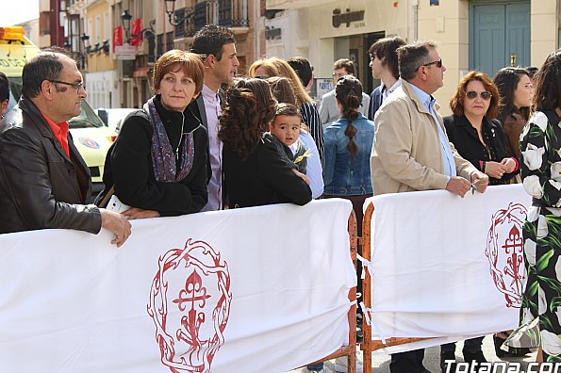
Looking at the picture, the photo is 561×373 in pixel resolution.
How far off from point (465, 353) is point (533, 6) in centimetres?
1261

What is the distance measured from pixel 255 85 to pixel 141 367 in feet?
5.74

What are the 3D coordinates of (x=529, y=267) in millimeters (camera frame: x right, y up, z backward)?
(1364, -447, -4974)

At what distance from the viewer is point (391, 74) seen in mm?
7914

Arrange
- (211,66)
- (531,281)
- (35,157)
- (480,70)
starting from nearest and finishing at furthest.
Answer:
(35,157) → (531,281) → (211,66) → (480,70)

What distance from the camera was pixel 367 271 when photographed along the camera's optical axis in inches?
220

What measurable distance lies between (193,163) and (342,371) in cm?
231

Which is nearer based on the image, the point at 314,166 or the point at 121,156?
the point at 121,156

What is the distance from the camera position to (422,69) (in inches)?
238

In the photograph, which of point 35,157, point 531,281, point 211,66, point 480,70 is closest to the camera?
point 35,157

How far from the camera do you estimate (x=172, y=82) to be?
4.90 metres

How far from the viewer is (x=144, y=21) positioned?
44594mm

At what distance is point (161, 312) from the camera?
4.66m

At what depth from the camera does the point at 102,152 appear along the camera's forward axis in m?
12.0

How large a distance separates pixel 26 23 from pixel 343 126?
73.7 metres

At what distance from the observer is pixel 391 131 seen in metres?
5.86

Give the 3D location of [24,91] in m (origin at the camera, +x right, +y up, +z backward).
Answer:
(-1.28, 0.47, -4.53)

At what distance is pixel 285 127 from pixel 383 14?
1690 cm

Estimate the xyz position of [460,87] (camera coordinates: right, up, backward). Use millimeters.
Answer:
(1336, 738, -6736)

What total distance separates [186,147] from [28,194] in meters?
0.98

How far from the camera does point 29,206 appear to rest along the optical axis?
4.16 meters

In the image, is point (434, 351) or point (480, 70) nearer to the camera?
point (434, 351)
